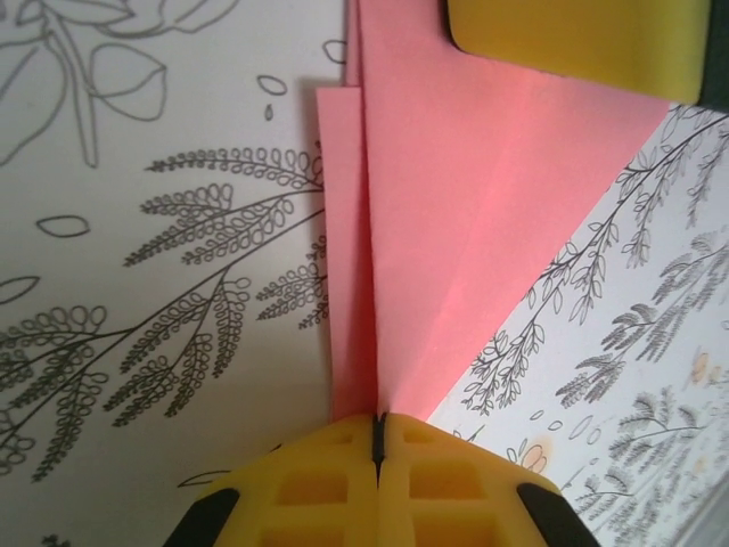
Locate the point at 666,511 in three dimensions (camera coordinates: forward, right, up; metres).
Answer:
(0.207, 0.141, -0.112)

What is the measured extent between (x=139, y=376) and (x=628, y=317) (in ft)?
0.452

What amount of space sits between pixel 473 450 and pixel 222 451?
4.4 cm

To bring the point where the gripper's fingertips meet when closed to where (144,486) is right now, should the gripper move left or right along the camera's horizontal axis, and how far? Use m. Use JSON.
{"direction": "left", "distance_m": 0.039}

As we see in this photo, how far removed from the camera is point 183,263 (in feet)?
0.219

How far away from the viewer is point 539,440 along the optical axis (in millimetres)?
132

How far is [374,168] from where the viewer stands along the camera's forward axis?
3.04 inches

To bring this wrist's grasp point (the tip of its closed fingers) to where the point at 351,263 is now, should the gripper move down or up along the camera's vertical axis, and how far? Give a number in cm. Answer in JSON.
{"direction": "up", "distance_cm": 3.6}

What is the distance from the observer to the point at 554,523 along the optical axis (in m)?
0.053

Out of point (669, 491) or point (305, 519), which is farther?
point (669, 491)

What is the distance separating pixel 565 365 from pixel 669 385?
7.4 cm

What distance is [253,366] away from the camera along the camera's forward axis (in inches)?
3.04

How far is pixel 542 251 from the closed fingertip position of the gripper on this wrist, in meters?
0.059

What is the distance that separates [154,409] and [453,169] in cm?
6.8

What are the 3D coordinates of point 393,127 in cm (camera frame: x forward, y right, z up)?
(7.7, 0.4, 2.6)

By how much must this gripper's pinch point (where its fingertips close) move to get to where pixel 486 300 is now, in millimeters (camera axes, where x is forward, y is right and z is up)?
(9, 26, 28)

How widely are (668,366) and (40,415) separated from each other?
0.190 metres

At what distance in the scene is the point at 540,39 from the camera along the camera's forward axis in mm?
62

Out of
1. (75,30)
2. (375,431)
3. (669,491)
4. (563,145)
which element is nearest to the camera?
(75,30)

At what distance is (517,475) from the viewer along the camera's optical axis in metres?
0.065

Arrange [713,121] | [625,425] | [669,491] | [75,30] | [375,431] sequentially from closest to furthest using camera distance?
1. [75,30]
2. [375,431]
3. [713,121]
4. [625,425]
5. [669,491]

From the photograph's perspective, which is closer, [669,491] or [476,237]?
[476,237]

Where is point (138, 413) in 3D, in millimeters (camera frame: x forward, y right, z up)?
(69, -36, -22)

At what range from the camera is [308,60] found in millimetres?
68

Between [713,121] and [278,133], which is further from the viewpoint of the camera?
[713,121]

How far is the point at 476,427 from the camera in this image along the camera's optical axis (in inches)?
4.50
